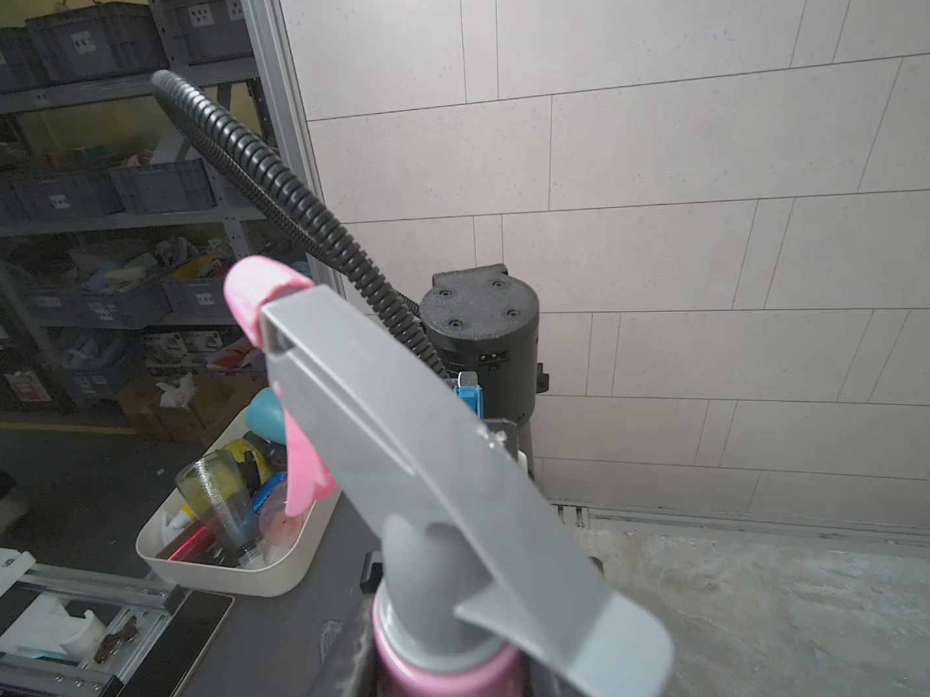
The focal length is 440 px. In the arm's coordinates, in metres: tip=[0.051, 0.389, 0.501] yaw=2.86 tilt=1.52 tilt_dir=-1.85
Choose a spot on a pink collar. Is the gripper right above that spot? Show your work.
Pink collar: pixel (446, 682)
Where the gripper would land: (452, 615)
Error right in the image ~ 0.000 m
Error up in the image ~ -0.018 m
Image right, in the arm's axes = (cos(yaw), sin(yaw)) = (cos(2.86), sin(2.86)) = (-0.961, 0.278)
Image up, in the arm's axes = (-sin(yaw), cos(yaw)) = (-0.278, -0.961)
Move = error right * image right + error up * image up = 0.000 * (-0.961, 0.278) + (-0.018) * (-0.278, -0.961) = (0.005, 0.017) m
Goal = tip + move = (0.051, 0.389) + (0.005, 0.017) = (0.056, 0.406) m
Length of the move = sqrt(0.005**2 + 0.017**2) = 0.018 m
Lined up (within 0.02 m)? 0.018 < 0.02, so yes
